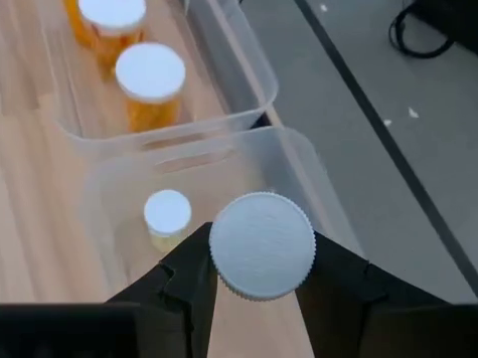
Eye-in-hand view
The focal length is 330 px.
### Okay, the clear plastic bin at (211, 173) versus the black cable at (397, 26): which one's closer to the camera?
clear plastic bin

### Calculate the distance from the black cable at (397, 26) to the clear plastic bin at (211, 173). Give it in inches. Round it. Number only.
72

